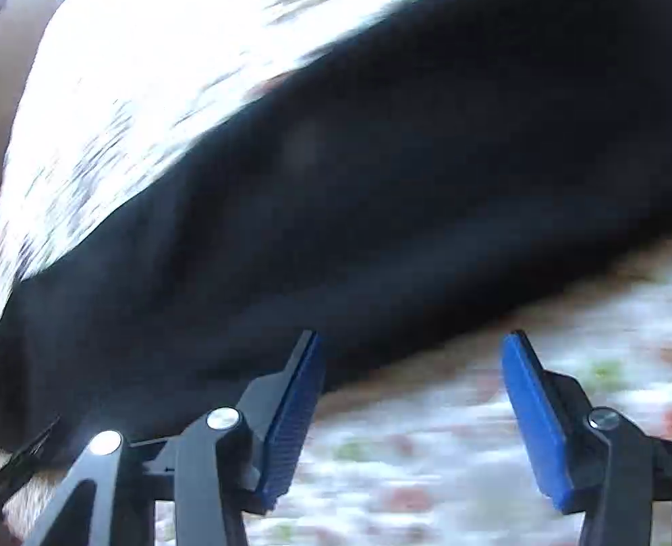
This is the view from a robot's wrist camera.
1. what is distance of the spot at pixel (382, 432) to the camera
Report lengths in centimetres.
Roughly 13.5 centimetres from the viewpoint.
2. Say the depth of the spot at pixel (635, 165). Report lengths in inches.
The camera is 3.8 inches from the spot at pixel (635, 165).
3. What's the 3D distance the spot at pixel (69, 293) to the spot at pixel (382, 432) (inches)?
Approximately 10.7 inches.
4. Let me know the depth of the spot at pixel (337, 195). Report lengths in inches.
The camera is 5.8 inches from the spot at pixel (337, 195).
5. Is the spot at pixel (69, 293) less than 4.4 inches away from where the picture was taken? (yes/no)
no
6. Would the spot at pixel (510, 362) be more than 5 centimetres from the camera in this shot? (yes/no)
yes
